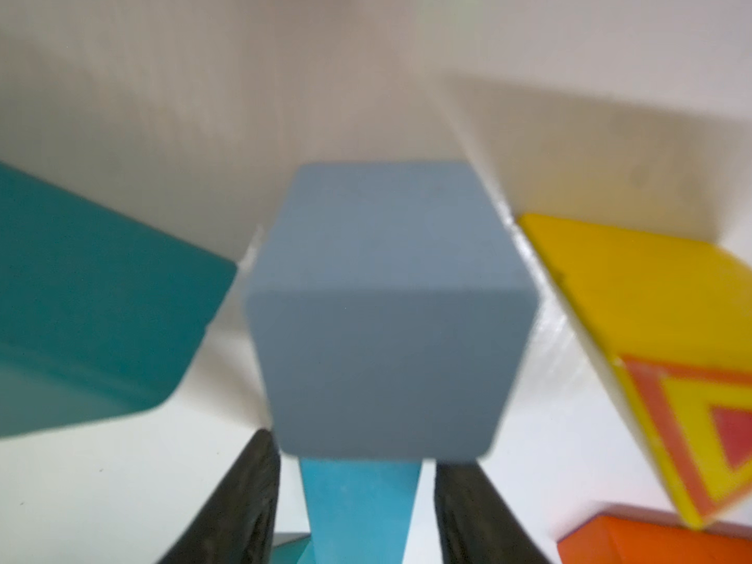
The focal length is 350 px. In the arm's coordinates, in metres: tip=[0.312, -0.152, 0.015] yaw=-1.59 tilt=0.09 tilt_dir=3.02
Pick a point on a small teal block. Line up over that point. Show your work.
Small teal block: at (37, 309)
Going straight down, the gripper lands at: (357, 430)
Gap right in the picture ≈ -0.042 m
Gap up in the picture ≈ 0.063 m
Picture right, in the arm's axes = (cos(yaw), sin(yaw)) = (cos(-1.59), sin(-1.59)) = (-0.019, -1.000)
Picture up, in the arm's axes = (-sin(yaw), cos(yaw)) = (1.000, -0.019)
Move = gap right * picture right + gap up * picture up = -0.042 * (-0.019, -1.000) + 0.063 * (1.000, -0.019) = (0.064, 0.041) m
Target = tip + move = (0.312, -0.152) + (0.064, 0.041) = (0.376, -0.111) m
Length of the move = sqrt(0.064^2 + 0.041^2) = 0.076 m
Already lined up (within 0.02 m)? 0.076 >= 0.02, so no
